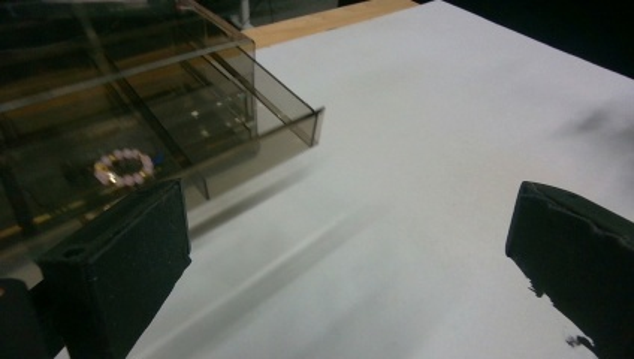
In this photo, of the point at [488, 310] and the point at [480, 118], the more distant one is the point at [480, 118].
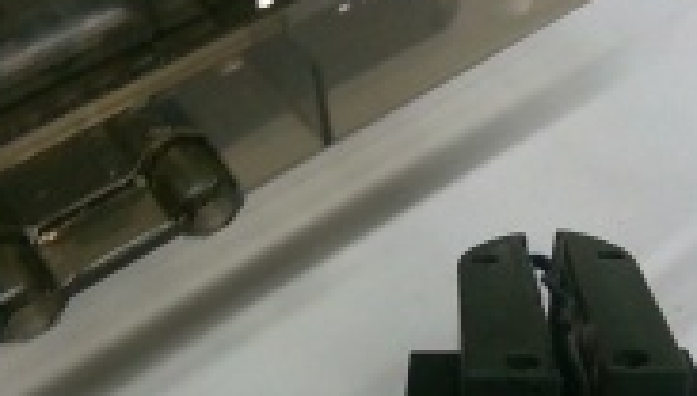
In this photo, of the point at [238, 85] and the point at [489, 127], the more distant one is the point at [489, 127].
